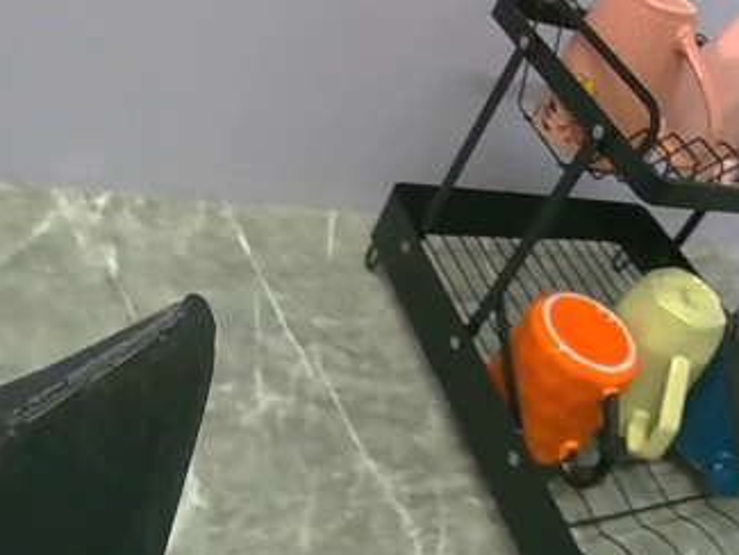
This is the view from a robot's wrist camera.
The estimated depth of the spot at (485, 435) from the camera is 22.8 in.
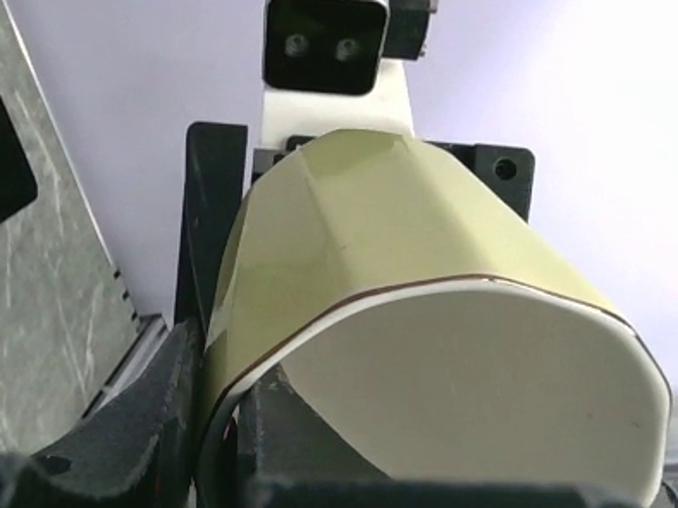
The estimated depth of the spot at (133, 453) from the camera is 3.0 in.
